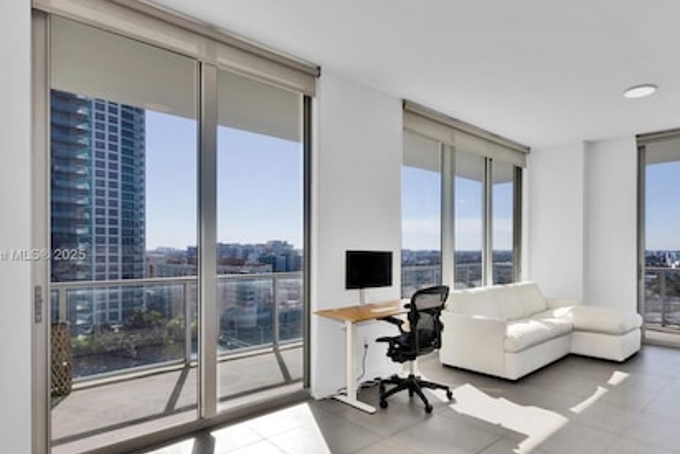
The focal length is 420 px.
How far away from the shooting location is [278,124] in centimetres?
399

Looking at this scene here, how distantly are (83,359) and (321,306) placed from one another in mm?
1906

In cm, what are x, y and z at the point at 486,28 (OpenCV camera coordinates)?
(109, -144, 301)

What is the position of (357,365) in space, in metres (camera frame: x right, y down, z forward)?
(0.20, 1.36, 4.00)

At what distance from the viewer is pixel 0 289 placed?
2.54 m

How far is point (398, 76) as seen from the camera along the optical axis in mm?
3957

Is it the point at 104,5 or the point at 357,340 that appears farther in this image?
the point at 357,340

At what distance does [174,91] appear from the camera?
3495 mm

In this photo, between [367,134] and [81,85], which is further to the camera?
[367,134]

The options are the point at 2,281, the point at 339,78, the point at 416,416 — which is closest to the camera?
the point at 2,281

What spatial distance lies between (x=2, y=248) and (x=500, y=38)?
3.47 meters

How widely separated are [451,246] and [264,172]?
8.73ft

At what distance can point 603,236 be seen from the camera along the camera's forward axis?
562cm

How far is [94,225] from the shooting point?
3.22 m

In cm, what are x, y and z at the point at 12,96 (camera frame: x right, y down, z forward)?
(-175, -70, 265)

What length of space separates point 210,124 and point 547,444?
335 centimetres

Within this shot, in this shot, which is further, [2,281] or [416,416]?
[416,416]

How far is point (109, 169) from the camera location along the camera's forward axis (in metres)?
3.27

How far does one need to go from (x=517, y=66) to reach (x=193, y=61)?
2651 mm

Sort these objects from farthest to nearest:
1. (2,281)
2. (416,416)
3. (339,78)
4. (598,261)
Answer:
(598,261), (339,78), (416,416), (2,281)

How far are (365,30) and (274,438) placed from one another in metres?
3.02

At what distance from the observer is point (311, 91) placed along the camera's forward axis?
12.7 feet

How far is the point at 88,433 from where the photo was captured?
10.4ft
